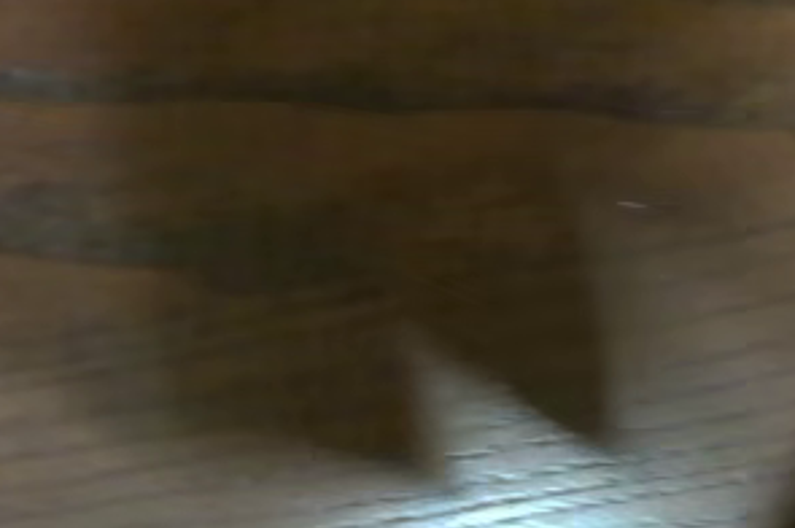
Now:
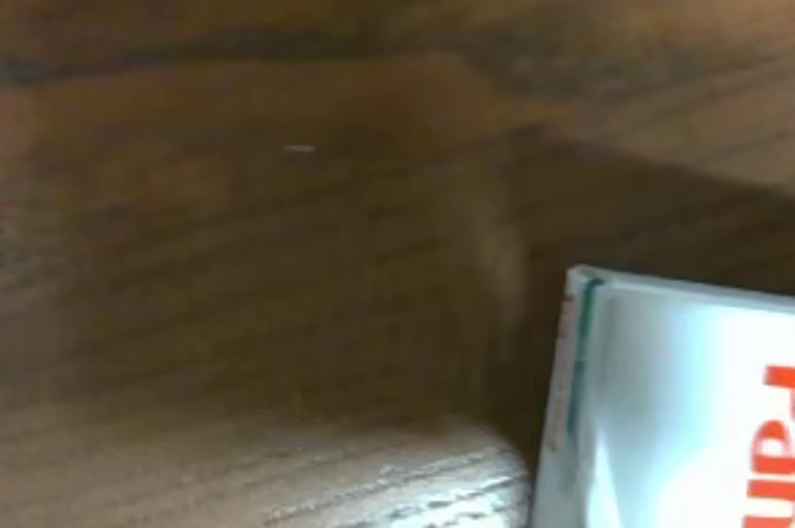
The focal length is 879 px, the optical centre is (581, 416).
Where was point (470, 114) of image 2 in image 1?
[793, 193]
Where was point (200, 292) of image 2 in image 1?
[509, 329]
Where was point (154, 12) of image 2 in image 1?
[526, 58]
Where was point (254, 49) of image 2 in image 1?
[610, 106]
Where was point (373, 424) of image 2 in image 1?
[641, 475]
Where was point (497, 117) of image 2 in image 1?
out of view
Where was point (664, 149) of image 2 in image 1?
out of view
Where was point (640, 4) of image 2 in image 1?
out of view
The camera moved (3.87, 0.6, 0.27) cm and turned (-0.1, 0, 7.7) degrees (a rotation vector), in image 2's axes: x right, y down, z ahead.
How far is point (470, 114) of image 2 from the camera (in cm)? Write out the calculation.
Match in image 1: (793, 193)
Lens distortion: small
Without the rotation = (793, 193) rotated by (0.1, 0, -7.7) degrees = (761, 165)
Parallax in x = 761 - 470 = 291 px
Pixels from centre = 761 - 581 = 180 px
Depth = (focal length · move right - pixels from centre · move ahead) / parallax = (879 · 3.87 - 180 · 0.27) / 291 = (3401.73 - 48.6) / 291 = 3353.13 / 291 = 11.5 cm
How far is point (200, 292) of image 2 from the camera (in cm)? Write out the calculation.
Match in image 1: (509, 329)
Lens distortion: small
Without the rotation = (509, 329) rotated by (0.1, 0, -7.7) degrees = (498, 338)
Parallax in x = 498 - 200 = 298 px
Pixels from centre = 498 - 581 = -83 px
Depth = (focal length · move right - pixels from centre · move ahead) / parallax = (879 · 3.87 - (-83) · 0.27) / 298 = (3401.73 - (-22.41)) / 298 = 3424.14 / 298 = 11.5 cm
